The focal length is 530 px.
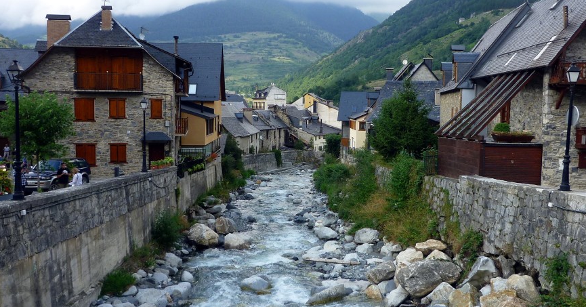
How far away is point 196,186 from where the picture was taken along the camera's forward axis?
33169 mm

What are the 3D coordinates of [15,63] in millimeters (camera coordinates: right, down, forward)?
(-7695, -2505, 14997)

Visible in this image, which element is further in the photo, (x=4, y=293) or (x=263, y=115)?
(x=263, y=115)

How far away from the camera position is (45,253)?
44.1 feet

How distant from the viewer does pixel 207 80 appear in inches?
1622

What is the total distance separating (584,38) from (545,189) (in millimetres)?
9964

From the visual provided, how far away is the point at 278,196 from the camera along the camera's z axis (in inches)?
1671

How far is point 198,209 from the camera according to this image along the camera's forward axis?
30794 millimetres

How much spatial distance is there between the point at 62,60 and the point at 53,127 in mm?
12580

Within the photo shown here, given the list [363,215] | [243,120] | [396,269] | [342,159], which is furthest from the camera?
[243,120]

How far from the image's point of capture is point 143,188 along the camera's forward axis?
2198 centimetres

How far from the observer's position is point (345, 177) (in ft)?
127

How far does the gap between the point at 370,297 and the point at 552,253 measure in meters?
5.96

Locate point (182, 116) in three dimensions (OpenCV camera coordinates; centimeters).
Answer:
(-747, -252, 3610)

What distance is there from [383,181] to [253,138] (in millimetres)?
36829

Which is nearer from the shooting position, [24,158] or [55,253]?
[55,253]

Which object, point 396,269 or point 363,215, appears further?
point 363,215

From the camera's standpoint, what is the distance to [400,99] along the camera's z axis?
2874 centimetres

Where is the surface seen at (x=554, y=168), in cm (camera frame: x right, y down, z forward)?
(1045, 60, 2065)

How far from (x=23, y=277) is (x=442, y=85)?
104ft

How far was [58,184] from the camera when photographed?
2138 centimetres

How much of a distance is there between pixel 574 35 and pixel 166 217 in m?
18.2

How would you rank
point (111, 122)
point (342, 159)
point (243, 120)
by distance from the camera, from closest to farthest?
point (111, 122)
point (342, 159)
point (243, 120)
